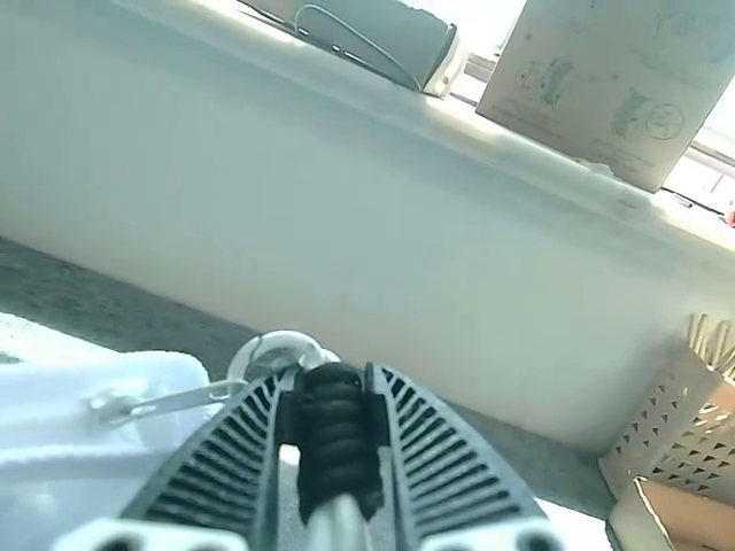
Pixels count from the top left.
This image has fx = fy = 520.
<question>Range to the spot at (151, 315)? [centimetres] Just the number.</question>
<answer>46.9</answer>
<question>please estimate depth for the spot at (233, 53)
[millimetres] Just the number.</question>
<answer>394</answer>
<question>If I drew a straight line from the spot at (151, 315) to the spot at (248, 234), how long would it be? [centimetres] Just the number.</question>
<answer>11.4</answer>
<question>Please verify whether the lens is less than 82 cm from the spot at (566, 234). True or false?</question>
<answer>True.</answer>
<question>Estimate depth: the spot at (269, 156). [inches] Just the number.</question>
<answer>17.3</answer>
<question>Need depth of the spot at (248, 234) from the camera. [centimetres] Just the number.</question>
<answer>47.1</answer>
